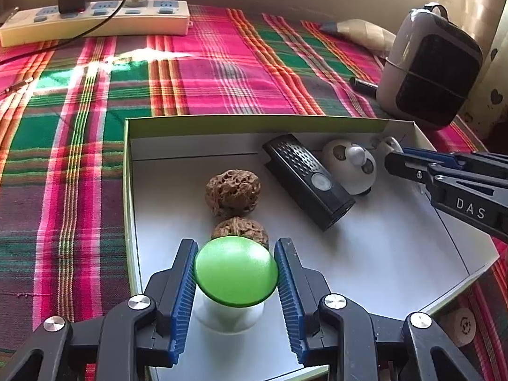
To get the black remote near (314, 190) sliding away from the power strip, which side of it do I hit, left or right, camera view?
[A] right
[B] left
B

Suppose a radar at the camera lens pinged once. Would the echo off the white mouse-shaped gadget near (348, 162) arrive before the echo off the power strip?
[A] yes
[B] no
A

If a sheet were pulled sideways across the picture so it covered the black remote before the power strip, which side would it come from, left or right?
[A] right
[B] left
A

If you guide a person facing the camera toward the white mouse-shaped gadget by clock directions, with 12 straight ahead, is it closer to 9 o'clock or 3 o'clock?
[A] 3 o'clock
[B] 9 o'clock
B

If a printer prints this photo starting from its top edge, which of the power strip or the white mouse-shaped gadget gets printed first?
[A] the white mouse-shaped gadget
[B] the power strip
B

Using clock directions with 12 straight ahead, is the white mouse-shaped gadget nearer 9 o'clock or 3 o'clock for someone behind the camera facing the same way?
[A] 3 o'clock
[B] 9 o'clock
A

